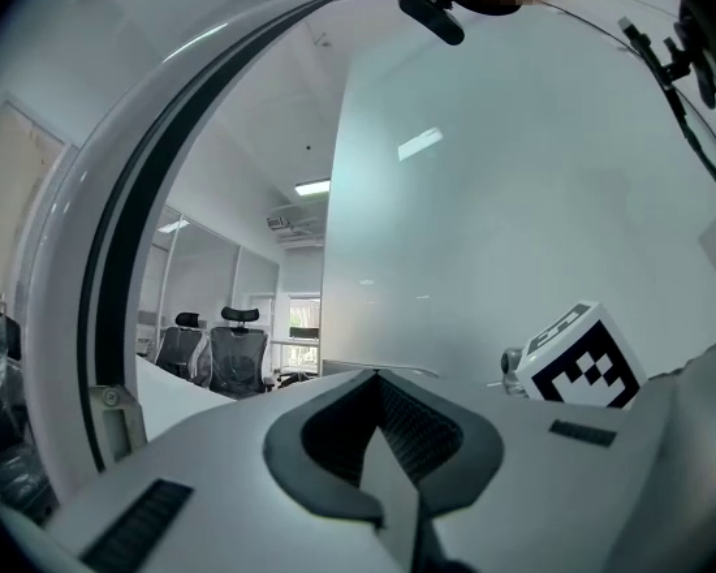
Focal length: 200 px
the surface at (205,270) distance from lens: 270 cm.
the surface at (208,305) camera range: 278 cm.
the surface at (208,305) / the surface at (250,228) distance: 168 cm.
nearer to lens (the surface at (218,291) / the surface at (250,228)): The surface at (218,291).
more distant: the surface at (288,293) or the surface at (389,261): The surface at (288,293).
the surface at (389,261) → the surface at (205,270) length: 343 cm.
measured distance the surface at (358,237) to the surface at (218,291): 351 cm.
